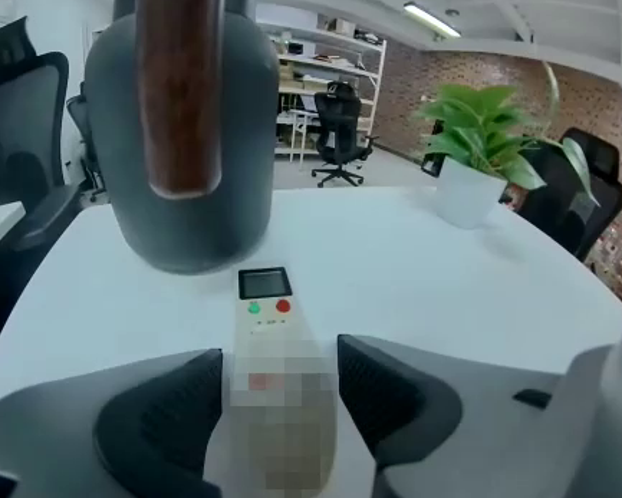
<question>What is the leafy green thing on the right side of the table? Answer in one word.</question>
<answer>Plant</answer>
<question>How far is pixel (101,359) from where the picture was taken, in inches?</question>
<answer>3.3</answer>
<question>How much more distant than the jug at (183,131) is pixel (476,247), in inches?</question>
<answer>8.1</answer>
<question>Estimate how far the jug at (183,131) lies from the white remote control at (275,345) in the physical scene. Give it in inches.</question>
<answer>4.6</answer>
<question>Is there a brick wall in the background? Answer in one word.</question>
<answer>Yes</answer>
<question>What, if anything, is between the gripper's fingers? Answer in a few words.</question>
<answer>A white remote control</answer>
